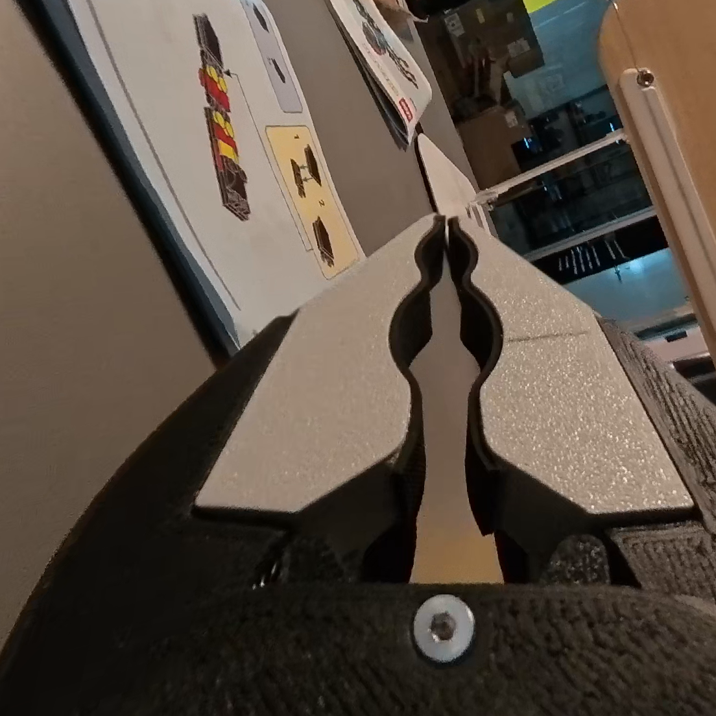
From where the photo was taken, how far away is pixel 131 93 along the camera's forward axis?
0.132 metres

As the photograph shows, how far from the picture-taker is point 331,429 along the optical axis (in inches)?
3.14

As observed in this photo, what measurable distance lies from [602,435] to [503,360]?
20mm

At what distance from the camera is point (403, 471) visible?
7.5cm

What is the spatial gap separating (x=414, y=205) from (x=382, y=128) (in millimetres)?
52

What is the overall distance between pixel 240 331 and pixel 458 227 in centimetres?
6.3

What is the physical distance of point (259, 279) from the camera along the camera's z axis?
6.33 inches

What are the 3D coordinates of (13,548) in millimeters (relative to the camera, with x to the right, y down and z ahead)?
(-52, 27, 98)

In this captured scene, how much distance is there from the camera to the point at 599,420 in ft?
0.242

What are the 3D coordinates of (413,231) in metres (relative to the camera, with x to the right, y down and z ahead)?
(0.013, -0.030, 0.118)

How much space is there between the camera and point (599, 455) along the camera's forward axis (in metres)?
0.070

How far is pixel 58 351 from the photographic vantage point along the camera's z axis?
0.362 feet

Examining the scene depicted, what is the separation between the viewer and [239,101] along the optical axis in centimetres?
17.1

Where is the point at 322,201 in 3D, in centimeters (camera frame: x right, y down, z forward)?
(-1.4, -6.4, 20.8)

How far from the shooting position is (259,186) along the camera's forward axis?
0.173 metres
